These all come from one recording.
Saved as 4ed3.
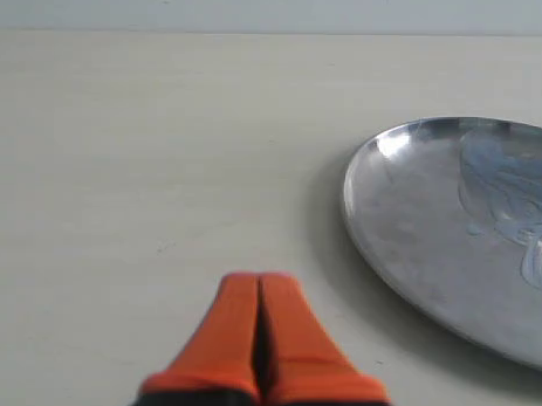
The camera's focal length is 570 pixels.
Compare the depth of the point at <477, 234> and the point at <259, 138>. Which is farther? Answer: The point at <259, 138>
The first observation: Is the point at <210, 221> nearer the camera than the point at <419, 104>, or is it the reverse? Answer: The point at <210, 221>
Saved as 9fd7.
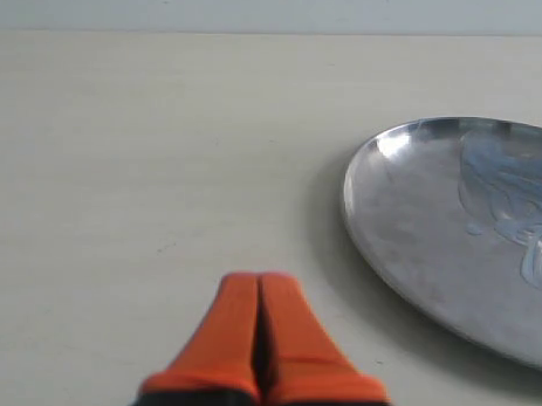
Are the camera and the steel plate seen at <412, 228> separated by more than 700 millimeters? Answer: Nope
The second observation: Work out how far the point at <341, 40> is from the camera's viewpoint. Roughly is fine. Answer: 655 millimeters
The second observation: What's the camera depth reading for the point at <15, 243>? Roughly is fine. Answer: 362 millimeters
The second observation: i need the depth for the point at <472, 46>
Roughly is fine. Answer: 661 millimeters
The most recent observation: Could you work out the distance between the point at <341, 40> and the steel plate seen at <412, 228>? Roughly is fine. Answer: 332 millimeters
